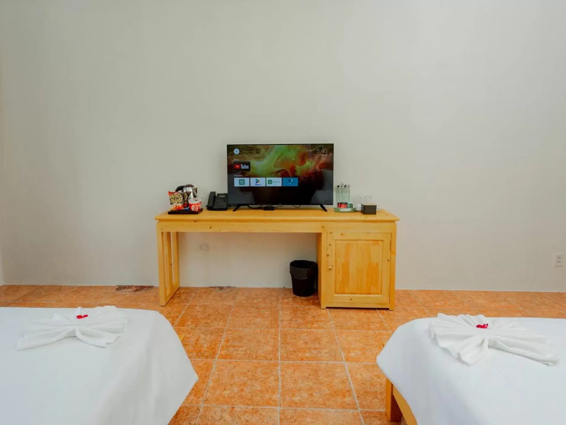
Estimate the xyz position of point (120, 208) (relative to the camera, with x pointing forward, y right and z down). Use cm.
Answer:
(342, -162, -4)

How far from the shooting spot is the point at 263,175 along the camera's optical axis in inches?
127

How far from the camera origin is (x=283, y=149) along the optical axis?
3185 millimetres

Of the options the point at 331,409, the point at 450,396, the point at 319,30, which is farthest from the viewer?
the point at 319,30

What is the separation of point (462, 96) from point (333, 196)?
4.91ft

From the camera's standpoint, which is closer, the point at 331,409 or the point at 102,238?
the point at 331,409

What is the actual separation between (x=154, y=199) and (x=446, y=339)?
9.52ft

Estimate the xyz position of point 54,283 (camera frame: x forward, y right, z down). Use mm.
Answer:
(3508, -2355, 727)

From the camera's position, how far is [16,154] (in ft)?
11.1

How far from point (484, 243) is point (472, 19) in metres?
2.06

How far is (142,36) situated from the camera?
3240mm

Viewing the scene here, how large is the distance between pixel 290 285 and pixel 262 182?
3.54 feet

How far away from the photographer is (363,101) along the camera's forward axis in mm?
3285

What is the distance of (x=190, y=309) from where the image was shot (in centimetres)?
296

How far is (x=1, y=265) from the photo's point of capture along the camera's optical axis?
3472 mm

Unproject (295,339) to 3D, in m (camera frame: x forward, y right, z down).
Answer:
(2.47, 0.09, 0.90)

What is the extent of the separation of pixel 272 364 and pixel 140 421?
1141 mm

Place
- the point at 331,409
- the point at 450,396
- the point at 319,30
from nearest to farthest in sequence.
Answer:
the point at 450,396 → the point at 331,409 → the point at 319,30

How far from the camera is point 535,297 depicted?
327cm

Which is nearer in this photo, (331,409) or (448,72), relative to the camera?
(331,409)

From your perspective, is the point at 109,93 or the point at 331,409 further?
the point at 109,93

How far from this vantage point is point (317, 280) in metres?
3.35

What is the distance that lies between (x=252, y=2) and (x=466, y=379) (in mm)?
3343
